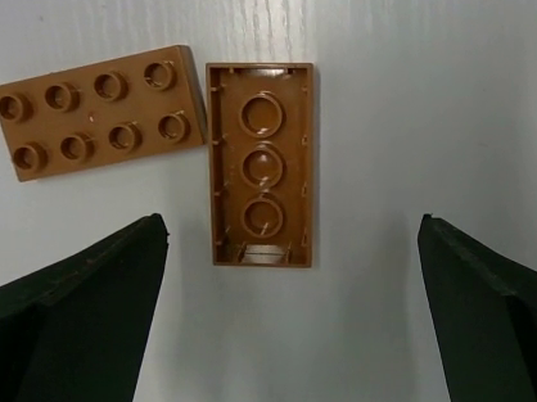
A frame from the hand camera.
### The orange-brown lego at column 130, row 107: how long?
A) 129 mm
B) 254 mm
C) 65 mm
C) 65 mm

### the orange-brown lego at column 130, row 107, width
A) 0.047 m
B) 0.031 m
B) 0.031 m

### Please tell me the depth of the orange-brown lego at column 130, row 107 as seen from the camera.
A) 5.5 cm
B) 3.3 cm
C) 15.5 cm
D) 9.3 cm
C) 15.5 cm

